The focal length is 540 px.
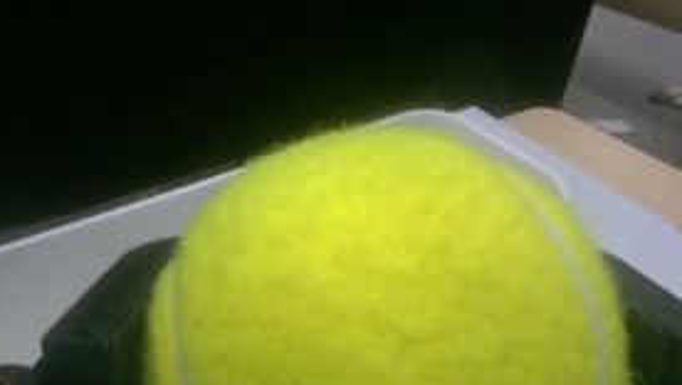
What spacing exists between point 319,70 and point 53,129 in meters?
0.57

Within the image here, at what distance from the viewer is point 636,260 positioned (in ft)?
1.11

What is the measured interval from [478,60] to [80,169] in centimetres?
101.4

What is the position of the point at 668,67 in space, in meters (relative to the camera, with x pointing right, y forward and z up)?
(1.295, 2.226, 0.490)

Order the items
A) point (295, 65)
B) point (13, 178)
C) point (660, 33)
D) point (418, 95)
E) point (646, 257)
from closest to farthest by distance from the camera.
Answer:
point (646, 257)
point (13, 178)
point (295, 65)
point (418, 95)
point (660, 33)

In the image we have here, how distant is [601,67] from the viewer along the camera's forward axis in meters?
2.24

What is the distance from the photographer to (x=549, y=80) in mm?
1463

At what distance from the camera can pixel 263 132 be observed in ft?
4.17

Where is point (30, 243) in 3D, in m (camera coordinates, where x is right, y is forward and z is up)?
(-0.121, 0.203, -0.020)

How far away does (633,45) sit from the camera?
2414 mm

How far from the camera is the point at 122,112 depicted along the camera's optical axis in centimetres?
105.7

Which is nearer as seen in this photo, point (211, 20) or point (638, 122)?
point (211, 20)

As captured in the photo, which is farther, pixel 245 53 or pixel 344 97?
pixel 344 97

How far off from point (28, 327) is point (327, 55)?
1080 millimetres

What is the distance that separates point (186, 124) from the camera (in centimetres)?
115.0

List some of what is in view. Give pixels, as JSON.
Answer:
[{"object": "ball", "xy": [386, 334]}]

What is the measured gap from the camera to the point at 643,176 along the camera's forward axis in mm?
452

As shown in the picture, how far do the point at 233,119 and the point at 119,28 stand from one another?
1.058ft
